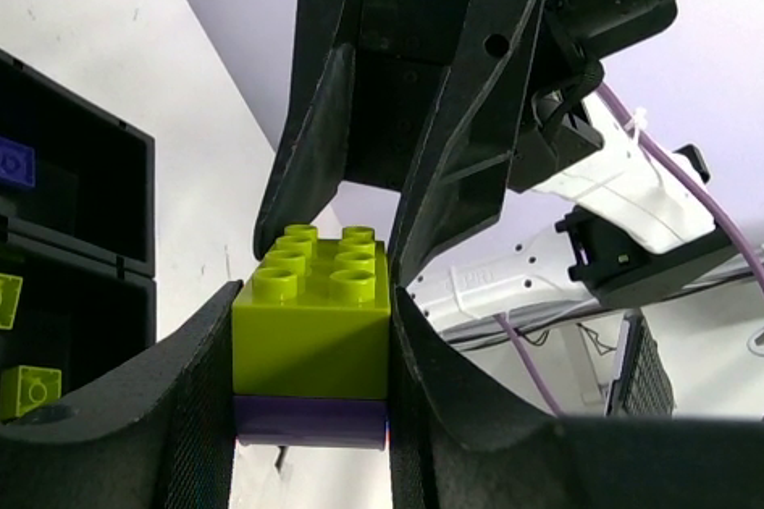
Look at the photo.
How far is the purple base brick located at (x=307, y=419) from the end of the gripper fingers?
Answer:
The gap from the gripper tips to the purple base brick located at (x=307, y=419) is around 34mm.
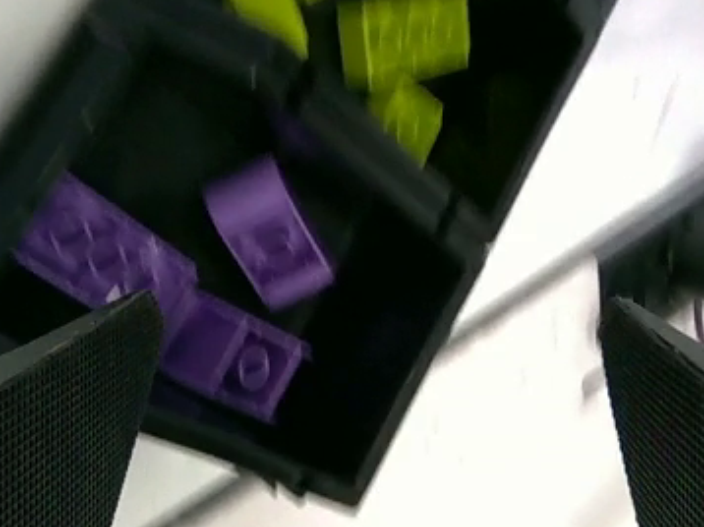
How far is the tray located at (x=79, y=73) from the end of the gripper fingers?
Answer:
The gap from the gripper tips to the tray located at (x=79, y=73) is around 154mm.
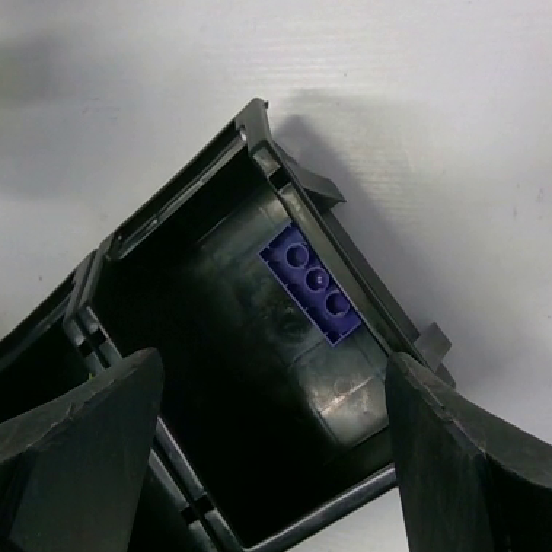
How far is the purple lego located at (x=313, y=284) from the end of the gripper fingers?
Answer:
The gap from the gripper tips to the purple lego located at (x=313, y=284) is around 148mm.
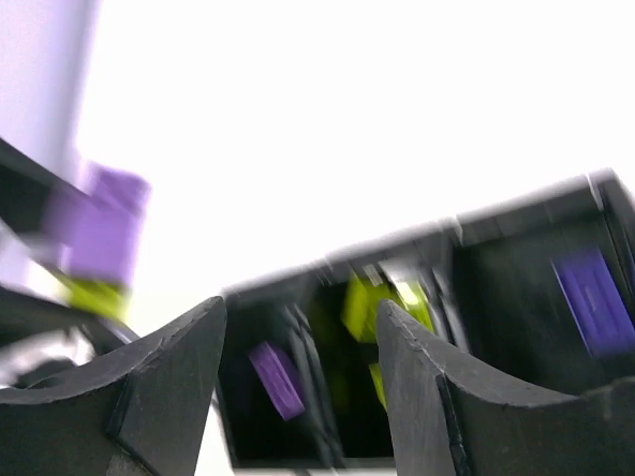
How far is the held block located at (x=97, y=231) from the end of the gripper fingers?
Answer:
The gap from the gripper tips to the held block located at (x=97, y=231) is around 96mm.
